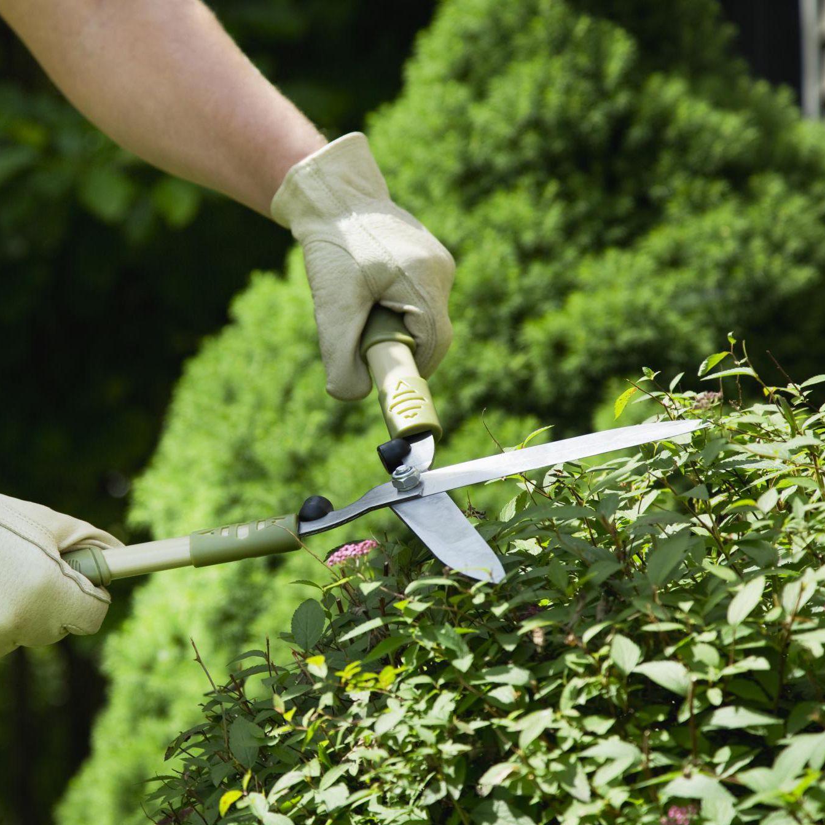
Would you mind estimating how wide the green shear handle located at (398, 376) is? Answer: Around 3.4 centimetres across.
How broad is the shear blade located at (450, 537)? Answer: About 3.2 centimetres across.
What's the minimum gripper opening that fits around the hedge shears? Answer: Close to 19.4 centimetres.
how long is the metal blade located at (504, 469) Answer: Best guess, 28.1 centimetres.
